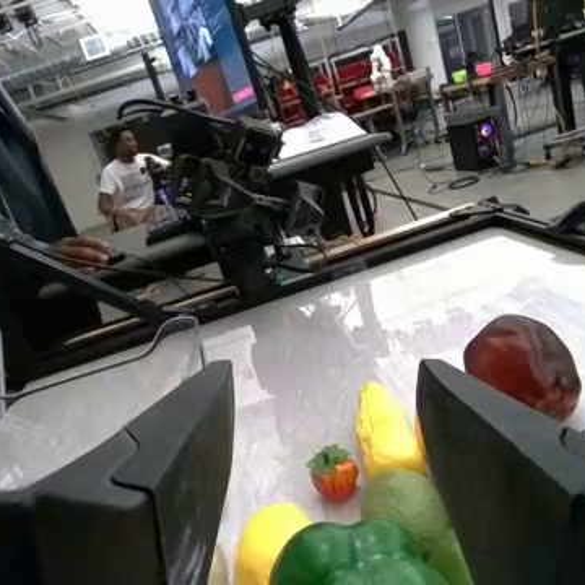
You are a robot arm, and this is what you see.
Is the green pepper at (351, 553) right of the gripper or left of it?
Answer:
That's right.
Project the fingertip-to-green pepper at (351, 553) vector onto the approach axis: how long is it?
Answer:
63 mm.
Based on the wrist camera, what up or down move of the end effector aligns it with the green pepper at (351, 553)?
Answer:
Around 110 mm down, I think.
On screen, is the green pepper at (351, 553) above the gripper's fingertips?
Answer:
No.
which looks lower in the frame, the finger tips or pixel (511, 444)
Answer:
Pixel (511, 444) is lower in the frame.
